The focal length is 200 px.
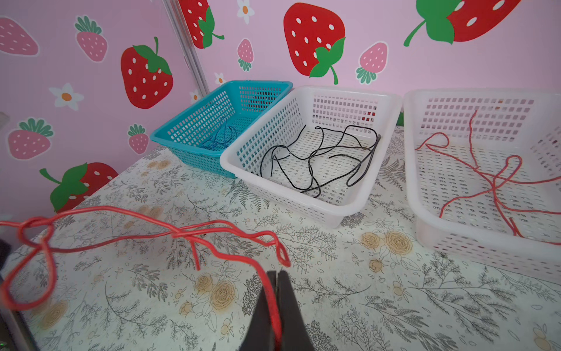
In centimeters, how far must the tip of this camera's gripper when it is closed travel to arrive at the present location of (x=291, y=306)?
2.5

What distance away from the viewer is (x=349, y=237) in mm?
335

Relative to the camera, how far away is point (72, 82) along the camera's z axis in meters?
0.51

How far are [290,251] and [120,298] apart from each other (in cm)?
29.3

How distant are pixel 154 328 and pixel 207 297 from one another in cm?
8.0

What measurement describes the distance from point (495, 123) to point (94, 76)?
3.210 feet

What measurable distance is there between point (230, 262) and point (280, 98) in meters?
0.39

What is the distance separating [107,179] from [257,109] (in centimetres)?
52.3

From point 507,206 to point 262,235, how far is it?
412 millimetres

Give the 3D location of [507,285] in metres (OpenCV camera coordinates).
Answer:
(0.299, 0.140, 0.255)

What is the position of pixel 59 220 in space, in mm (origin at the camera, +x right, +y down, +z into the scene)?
(-538, 116, 484)

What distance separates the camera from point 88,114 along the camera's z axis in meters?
0.55

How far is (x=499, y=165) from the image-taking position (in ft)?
1.25

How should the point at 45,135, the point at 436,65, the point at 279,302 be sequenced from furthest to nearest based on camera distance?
1. the point at 45,135
2. the point at 436,65
3. the point at 279,302

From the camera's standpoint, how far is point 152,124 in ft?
2.30

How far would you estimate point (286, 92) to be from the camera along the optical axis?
1.781ft

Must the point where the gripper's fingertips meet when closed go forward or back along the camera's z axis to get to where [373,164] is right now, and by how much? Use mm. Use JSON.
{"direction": "forward", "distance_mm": 202}

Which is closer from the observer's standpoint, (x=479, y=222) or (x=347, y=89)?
(x=479, y=222)

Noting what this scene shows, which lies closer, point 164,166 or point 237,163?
point 237,163

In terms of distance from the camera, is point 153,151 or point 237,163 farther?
point 153,151

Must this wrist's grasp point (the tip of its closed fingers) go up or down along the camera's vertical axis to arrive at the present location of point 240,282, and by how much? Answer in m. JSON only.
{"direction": "down", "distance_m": 0.115}

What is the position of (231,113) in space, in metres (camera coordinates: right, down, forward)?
(-0.163, -0.194, 0.707)

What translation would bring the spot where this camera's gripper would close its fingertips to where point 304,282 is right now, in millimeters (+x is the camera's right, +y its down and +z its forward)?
(42, 108, 202)

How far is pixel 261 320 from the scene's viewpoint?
2.56 inches

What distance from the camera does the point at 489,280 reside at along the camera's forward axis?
26.2 cm

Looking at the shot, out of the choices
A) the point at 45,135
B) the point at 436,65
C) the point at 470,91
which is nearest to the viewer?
the point at 470,91

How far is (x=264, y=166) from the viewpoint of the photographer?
1.509 ft
